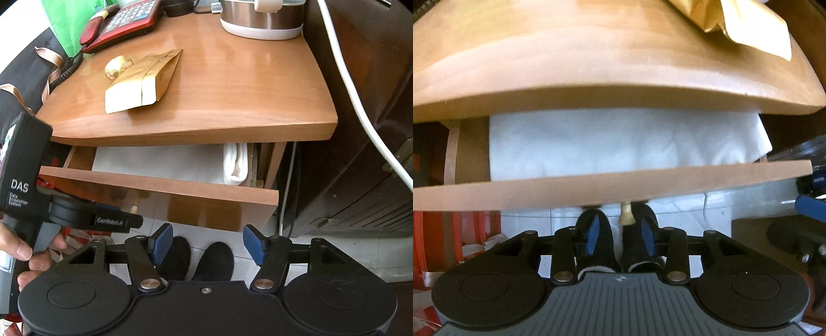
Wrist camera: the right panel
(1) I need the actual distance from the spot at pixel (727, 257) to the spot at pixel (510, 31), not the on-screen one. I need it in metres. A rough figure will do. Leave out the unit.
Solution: 0.14
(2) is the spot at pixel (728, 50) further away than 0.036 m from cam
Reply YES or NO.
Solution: YES
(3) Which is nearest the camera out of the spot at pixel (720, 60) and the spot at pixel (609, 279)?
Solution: spot at pixel (609, 279)
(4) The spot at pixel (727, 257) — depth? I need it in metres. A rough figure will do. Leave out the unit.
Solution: 0.06
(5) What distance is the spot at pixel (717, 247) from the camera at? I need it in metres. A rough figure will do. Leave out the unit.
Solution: 0.07
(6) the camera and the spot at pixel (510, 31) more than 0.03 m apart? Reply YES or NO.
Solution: YES
